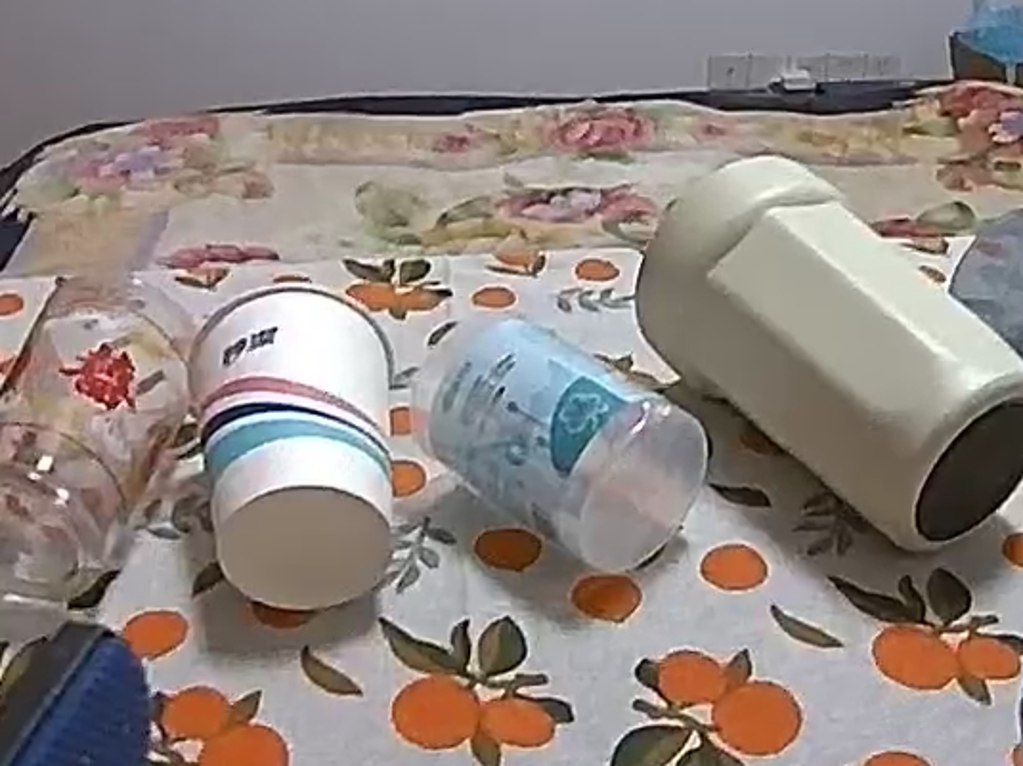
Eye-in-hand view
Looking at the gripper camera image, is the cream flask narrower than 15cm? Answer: yep
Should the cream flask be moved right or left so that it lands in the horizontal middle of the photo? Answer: left
